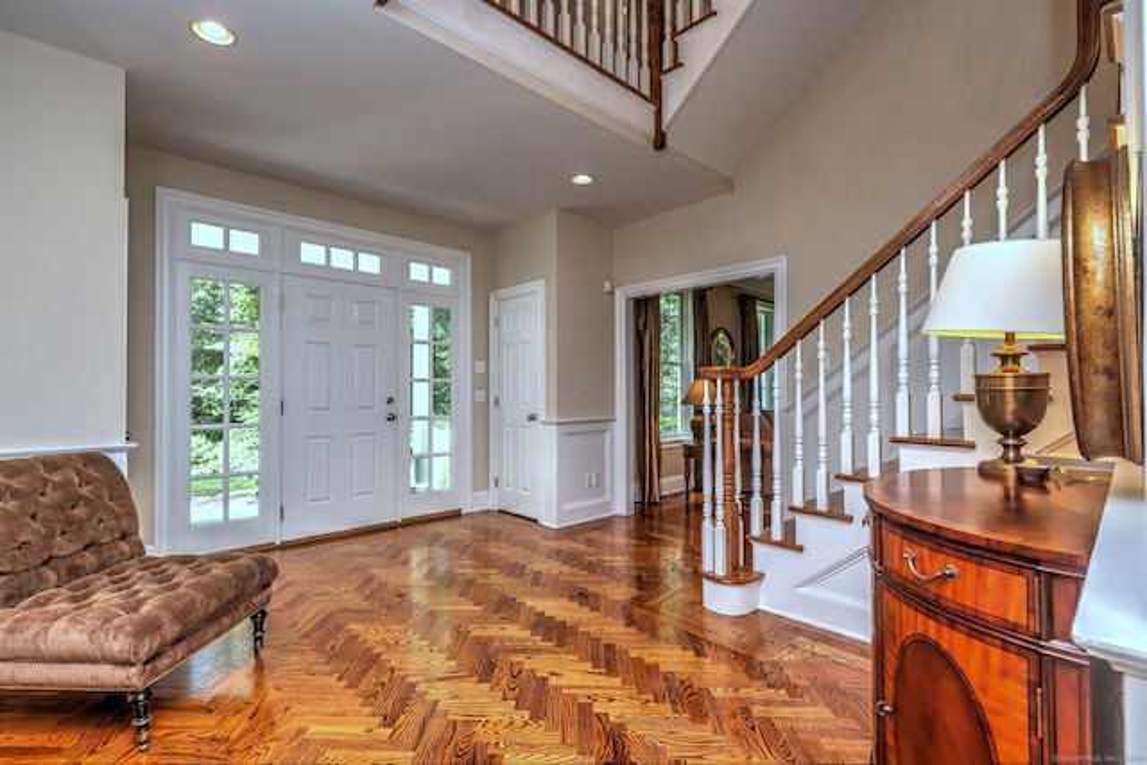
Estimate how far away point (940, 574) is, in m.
0.950
